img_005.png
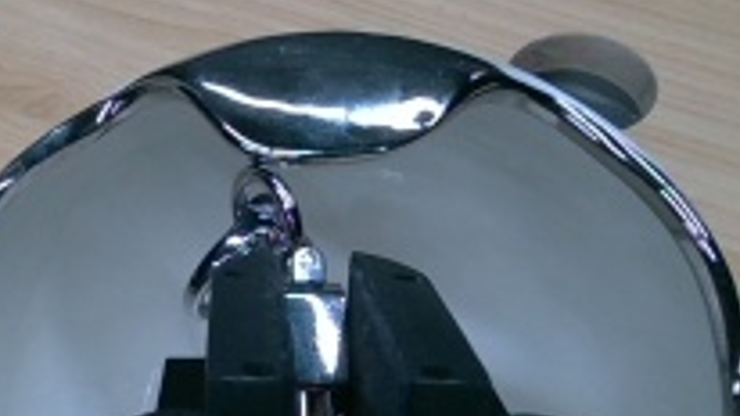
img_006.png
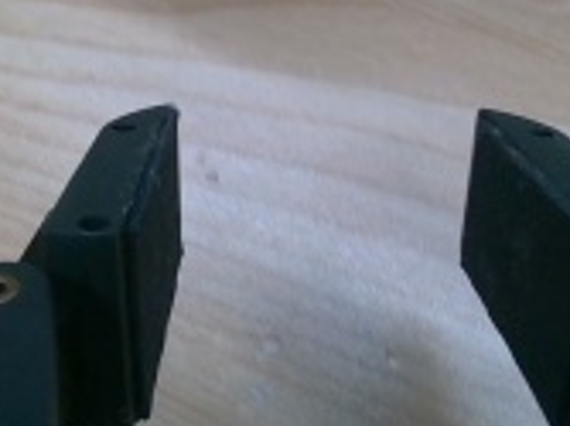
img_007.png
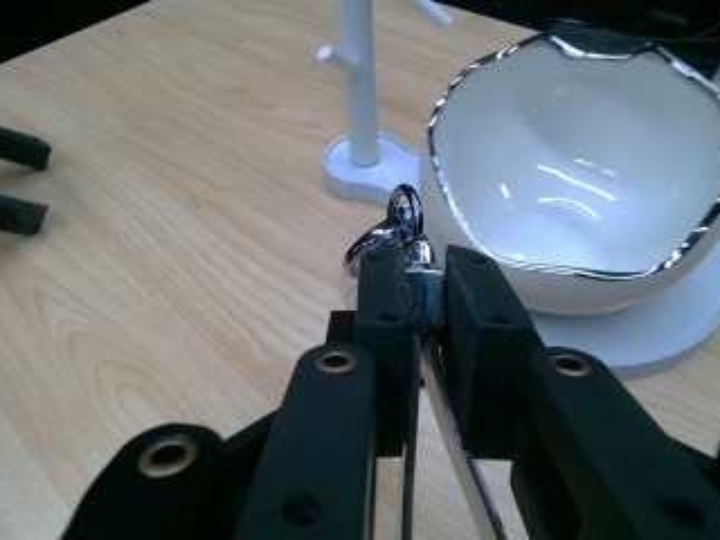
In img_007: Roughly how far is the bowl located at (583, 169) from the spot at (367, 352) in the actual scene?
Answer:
0.232 m
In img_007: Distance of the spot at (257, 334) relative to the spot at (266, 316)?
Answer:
0.012 m
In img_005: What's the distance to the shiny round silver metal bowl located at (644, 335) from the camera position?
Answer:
0.139 m
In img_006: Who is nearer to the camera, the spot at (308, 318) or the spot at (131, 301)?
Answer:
the spot at (131, 301)
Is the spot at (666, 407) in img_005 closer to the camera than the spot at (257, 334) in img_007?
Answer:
yes
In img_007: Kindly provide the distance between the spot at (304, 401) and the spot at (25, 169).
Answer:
0.417 m
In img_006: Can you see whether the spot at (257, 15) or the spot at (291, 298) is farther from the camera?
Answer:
the spot at (257, 15)
